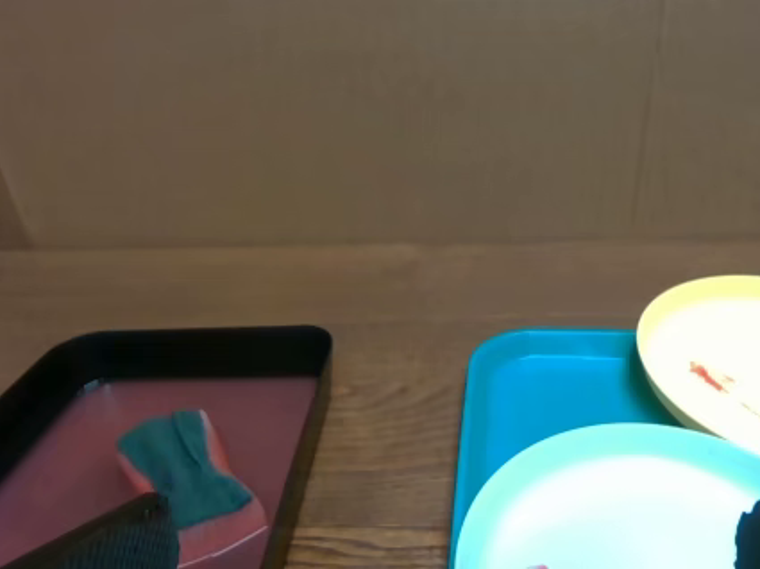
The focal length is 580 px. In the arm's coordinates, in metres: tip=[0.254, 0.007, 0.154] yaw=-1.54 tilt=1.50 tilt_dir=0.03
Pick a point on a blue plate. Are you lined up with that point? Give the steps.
Blue plate: pixel (655, 523)
Going straight down, the gripper lands: below the picture
Offset right in the picture ≈ 0.095 m
Offset up in the picture ≈ 0.133 m
Picture right, in the arm's axes = (cos(yaw), sin(yaw)) = (cos(-1.54), sin(-1.54)) = (0.031, -1.000)
Picture up, in the arm's axes = (-sin(yaw), cos(yaw)) = (1.000, 0.031)
Move = offset right × picture right + offset up × picture up = 0.095 × (0.031, -1.000) + 0.133 × (1.000, 0.031) = (0.136, -0.091) m
New position = tip + move = (0.254, 0.007) + (0.136, -0.091) = (0.390, -0.084) m
Distance to move = √(0.136² + (-0.091)²) = 0.164 m
Lined up (within 0.02 m)? 0.164 ≥ 0.02, so no
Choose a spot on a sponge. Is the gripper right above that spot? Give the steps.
Sponge: pixel (192, 466)
Going straight down, the gripper lands: below the picture
Offset right in the picture ≈ -0.138 m
Offset up in the picture ≈ 0.150 m
Picture right, in the arm's axes = (cos(yaw), sin(yaw)) = (cos(-1.54), sin(-1.54)) = (0.031, -1.000)
Picture up, in the arm's axes = (-sin(yaw), cos(yaw)) = (1.000, 0.031)
Move = offset right × picture right + offset up × picture up = -0.138 × (0.031, -1.000) + 0.150 × (1.000, 0.031) = (0.146, 0.143) m
New position = tip + move = (0.254, 0.007) + (0.146, 0.143) = (0.400, 0.150) m
Distance to move = √(0.146² + 0.143²) = 0.204 m
Lined up (within 0.02 m)? 0.204 ≥ 0.02, so no
